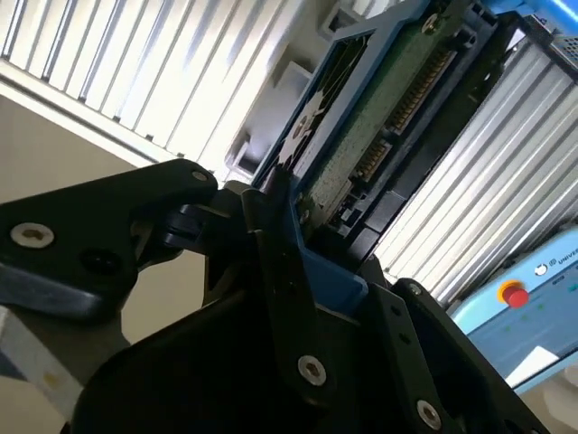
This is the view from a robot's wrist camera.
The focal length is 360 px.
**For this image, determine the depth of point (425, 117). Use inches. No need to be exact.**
About 4 in.

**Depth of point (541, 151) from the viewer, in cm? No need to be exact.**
About 44 cm from the camera.

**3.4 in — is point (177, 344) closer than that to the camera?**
Yes

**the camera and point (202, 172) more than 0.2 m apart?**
No

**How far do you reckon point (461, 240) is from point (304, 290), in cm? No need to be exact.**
Best guess: 47 cm.

